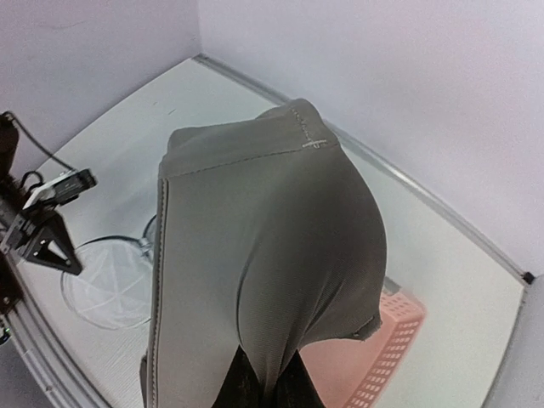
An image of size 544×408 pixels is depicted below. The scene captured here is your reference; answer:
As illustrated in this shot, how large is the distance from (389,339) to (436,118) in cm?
42.3

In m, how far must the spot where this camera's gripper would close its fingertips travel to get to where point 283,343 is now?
0.024

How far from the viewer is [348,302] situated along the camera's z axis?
3.51 inches

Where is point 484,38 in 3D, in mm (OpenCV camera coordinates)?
(350, -266, 323)

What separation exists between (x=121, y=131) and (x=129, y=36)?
0.836 feet

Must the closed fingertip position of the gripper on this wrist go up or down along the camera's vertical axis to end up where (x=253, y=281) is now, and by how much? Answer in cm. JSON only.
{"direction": "up", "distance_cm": 2.8}

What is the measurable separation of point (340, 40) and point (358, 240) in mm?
560

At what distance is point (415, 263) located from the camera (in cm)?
51.4

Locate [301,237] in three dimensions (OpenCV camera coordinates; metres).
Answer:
(0.011, 0.010, 0.091)

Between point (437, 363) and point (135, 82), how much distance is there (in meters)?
0.970

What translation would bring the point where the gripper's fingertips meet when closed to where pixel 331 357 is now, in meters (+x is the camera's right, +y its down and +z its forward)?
(0.107, 0.199, 0.333)

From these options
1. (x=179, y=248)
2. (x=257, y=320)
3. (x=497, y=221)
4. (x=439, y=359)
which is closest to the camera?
(x=257, y=320)

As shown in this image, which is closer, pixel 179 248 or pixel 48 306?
pixel 179 248

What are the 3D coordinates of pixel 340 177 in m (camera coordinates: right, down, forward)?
(0.027, -0.010, 0.103)

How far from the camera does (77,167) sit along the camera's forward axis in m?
0.578

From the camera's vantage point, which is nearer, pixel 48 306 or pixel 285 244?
pixel 285 244

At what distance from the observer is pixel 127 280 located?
1.178 ft

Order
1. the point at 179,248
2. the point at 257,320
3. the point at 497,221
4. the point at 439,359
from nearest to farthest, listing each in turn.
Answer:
1. the point at 257,320
2. the point at 179,248
3. the point at 439,359
4. the point at 497,221

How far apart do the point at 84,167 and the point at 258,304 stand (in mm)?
656

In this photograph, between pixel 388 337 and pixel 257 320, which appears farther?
pixel 388 337

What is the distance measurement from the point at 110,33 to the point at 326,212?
73.7 centimetres

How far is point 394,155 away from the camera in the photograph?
629 millimetres

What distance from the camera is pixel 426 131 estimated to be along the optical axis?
0.528 metres

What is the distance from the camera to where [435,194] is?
611mm

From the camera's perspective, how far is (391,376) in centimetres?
34.1

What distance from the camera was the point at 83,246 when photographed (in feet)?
1.060

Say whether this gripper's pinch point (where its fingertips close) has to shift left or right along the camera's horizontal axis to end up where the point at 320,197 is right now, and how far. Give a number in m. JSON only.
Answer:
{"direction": "right", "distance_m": 0.018}
